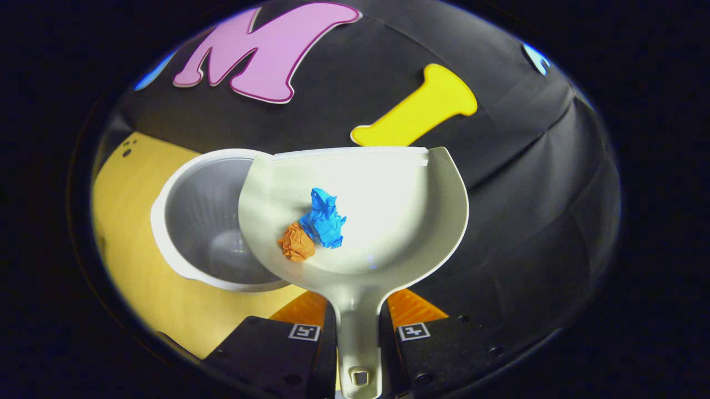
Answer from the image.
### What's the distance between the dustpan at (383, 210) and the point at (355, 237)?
about 36 mm

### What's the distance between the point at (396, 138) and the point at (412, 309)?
about 363 mm

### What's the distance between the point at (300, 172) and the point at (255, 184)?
about 47 mm

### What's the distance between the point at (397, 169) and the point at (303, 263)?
about 129 mm

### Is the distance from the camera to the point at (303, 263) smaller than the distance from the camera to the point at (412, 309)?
no

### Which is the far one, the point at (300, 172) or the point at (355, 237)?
the point at (300, 172)

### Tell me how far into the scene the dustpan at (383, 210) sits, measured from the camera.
about 153 mm

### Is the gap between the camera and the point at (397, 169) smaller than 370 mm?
yes

